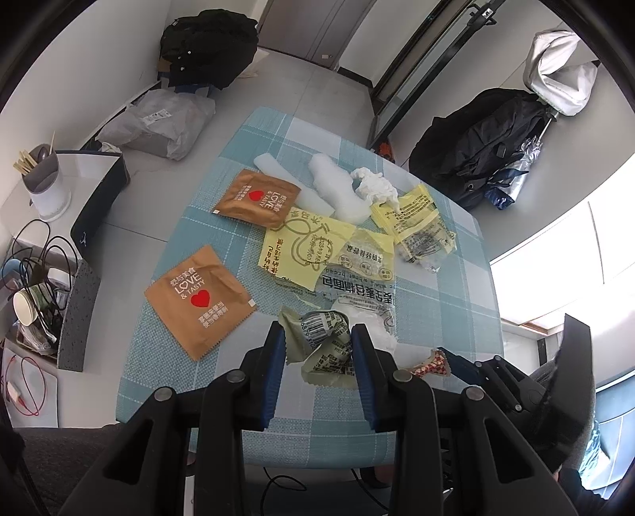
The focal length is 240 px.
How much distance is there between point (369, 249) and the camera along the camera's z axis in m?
0.222

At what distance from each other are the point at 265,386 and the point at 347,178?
0.225 m

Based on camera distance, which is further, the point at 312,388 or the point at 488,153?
the point at 488,153

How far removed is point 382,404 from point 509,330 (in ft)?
4.830

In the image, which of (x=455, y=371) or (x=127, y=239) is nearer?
(x=455, y=371)

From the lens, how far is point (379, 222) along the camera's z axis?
0.263 meters

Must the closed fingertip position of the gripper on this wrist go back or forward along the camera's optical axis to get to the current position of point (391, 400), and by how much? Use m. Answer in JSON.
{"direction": "back", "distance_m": 0.061}

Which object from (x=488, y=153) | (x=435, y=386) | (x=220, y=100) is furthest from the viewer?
(x=220, y=100)

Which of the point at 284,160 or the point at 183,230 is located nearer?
the point at 183,230

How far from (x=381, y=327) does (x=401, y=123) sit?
123.5cm

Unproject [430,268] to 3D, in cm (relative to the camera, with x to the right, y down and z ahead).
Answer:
(13.7, -0.2, 27.3)

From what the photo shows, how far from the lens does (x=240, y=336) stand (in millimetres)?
162

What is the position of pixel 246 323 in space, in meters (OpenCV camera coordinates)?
(-0.050, 0.038, 0.167)

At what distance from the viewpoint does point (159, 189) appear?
61.0cm

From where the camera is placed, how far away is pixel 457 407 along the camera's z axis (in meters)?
0.063

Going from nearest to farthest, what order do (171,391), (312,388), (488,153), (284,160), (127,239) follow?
(171,391)
(312,388)
(284,160)
(488,153)
(127,239)

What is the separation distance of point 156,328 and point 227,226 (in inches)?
3.90

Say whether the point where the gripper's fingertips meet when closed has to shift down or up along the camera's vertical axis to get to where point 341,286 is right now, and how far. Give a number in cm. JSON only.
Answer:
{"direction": "up", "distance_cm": 2.2}

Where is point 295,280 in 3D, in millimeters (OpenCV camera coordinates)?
(-16, 7, 179)

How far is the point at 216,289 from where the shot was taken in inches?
6.47

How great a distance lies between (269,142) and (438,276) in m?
0.261

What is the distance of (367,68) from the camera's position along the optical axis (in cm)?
167.0

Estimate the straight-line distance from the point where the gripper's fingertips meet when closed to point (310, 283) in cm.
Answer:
5.9

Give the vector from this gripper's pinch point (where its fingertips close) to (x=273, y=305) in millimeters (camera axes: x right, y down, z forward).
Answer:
(-32, -9, 51)

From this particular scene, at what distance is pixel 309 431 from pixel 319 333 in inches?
3.57

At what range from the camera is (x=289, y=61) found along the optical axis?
1475 mm

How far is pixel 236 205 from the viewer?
19.5cm
